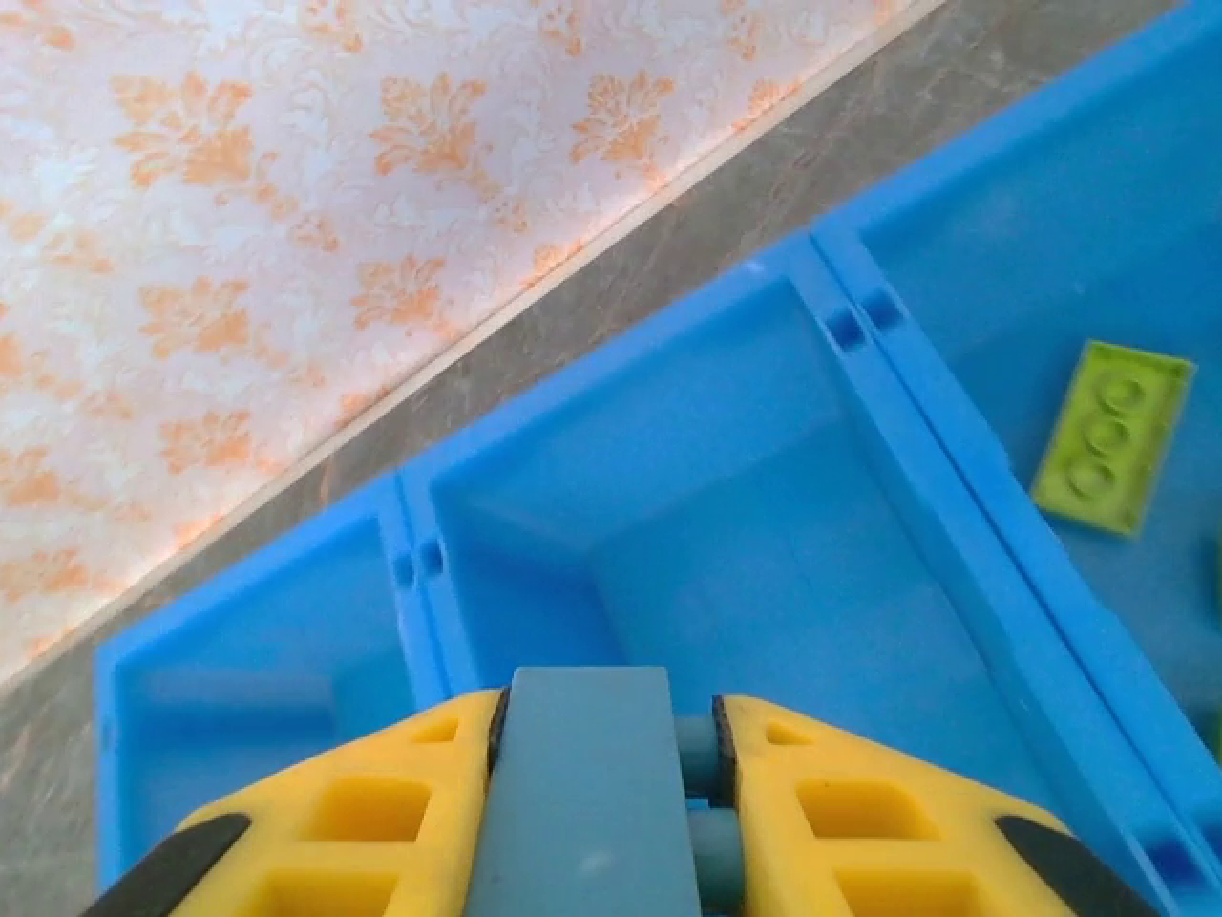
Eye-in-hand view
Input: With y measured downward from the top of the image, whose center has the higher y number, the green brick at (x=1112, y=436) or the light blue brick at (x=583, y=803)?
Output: the light blue brick
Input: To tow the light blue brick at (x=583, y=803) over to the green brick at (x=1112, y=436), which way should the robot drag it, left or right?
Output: right
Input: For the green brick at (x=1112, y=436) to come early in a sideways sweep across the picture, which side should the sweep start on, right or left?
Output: right
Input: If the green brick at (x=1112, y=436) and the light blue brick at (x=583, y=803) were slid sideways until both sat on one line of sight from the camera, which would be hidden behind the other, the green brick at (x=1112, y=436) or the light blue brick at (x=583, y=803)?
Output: the green brick
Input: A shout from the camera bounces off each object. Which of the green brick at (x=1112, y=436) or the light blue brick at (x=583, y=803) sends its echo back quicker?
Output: the light blue brick
